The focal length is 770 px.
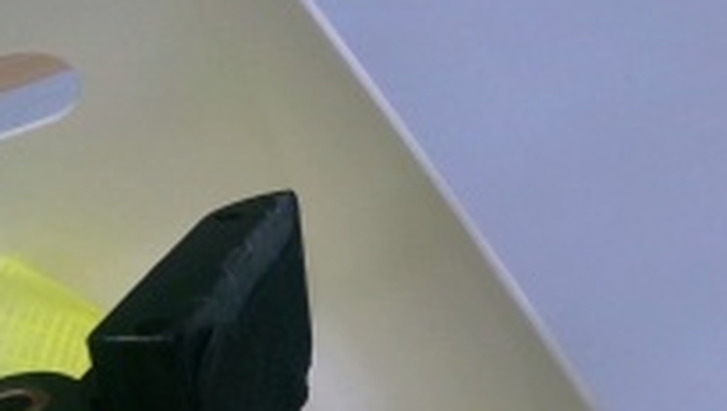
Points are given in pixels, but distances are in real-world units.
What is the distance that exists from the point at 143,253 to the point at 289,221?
185mm

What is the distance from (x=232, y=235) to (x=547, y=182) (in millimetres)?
249

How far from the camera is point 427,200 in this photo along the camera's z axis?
5.88 inches

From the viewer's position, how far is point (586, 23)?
377mm

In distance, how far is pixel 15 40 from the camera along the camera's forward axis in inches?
8.14

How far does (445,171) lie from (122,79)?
0.472 ft

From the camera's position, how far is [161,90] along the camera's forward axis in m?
0.231

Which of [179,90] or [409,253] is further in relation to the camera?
[179,90]

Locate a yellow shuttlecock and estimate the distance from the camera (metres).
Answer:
[12, 324], 0.231 metres

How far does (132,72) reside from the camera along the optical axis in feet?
0.739

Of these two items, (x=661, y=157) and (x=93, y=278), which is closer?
(x=93, y=278)

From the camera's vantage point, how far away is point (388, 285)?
20.5 centimetres

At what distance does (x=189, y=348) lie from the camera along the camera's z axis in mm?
74

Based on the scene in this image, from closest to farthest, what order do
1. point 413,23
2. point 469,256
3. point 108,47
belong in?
1. point 469,256
2. point 108,47
3. point 413,23

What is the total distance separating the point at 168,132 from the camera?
24.3 cm

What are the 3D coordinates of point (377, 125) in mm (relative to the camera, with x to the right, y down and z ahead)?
(3, -16, 159)

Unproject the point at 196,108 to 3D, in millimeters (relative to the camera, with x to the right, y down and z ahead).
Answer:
(-47, -28, 238)

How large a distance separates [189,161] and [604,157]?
177 millimetres
